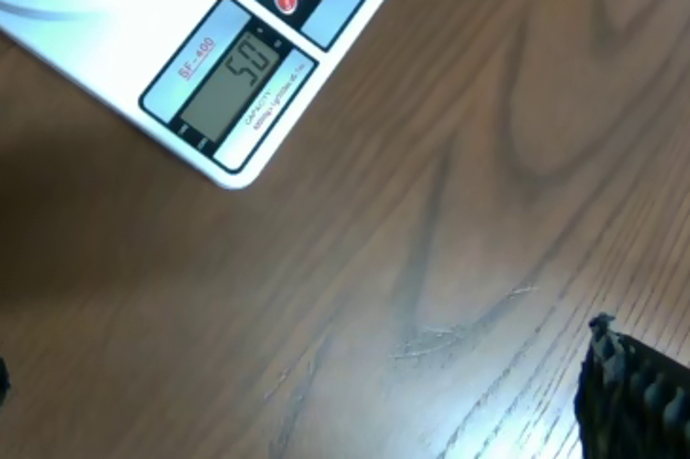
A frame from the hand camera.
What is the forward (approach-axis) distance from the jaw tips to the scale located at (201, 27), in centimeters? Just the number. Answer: 20.5
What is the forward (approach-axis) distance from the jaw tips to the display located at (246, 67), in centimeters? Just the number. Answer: 19.9
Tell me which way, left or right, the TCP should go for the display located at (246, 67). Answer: left
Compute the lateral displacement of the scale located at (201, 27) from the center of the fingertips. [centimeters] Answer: 4.3 to the left
